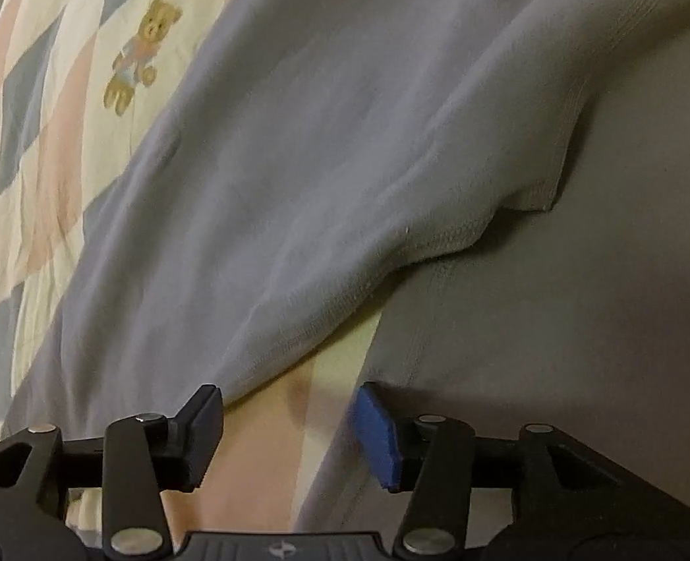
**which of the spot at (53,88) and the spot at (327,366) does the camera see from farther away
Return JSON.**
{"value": "spot at (53,88)"}

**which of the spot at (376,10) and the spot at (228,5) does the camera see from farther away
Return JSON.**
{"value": "spot at (228,5)"}

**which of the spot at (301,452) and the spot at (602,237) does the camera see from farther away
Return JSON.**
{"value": "spot at (301,452)"}

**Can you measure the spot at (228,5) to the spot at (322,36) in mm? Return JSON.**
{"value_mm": 62}

